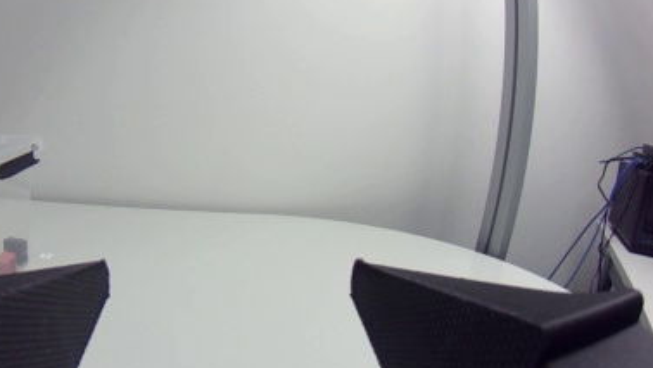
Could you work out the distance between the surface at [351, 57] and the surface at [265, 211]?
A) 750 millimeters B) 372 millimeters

B) 372 millimeters

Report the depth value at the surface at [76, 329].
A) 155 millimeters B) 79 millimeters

B) 79 millimeters

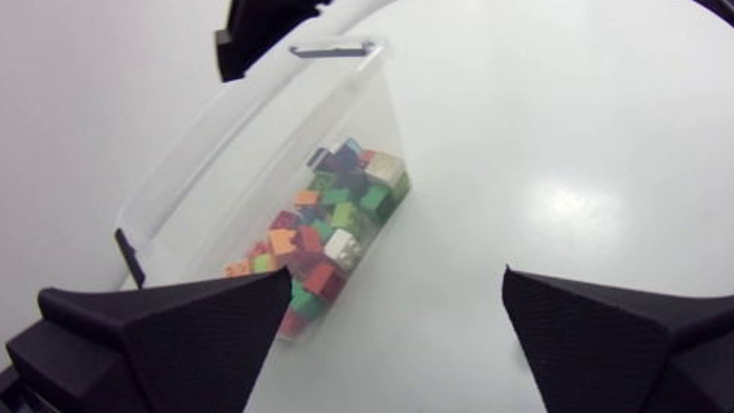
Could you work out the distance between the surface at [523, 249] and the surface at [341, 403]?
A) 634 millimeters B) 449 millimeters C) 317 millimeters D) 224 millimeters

D) 224 millimeters

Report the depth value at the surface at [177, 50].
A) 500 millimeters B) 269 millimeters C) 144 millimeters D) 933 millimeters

A) 500 millimeters

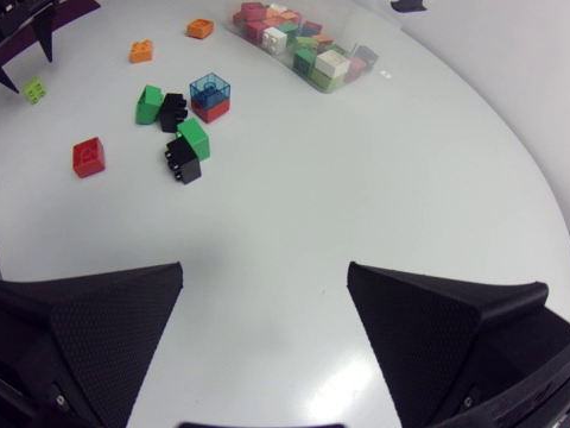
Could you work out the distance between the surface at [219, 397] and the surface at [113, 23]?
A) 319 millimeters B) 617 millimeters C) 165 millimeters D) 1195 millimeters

B) 617 millimeters

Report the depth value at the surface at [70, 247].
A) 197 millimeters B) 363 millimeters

A) 197 millimeters

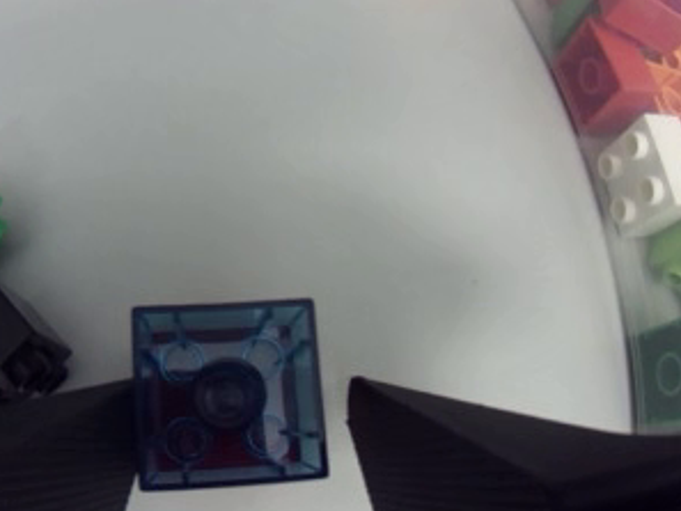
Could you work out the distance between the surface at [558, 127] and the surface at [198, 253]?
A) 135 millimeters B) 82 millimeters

A) 135 millimeters

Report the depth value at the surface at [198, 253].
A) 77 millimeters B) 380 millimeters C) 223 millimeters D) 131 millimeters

D) 131 millimeters

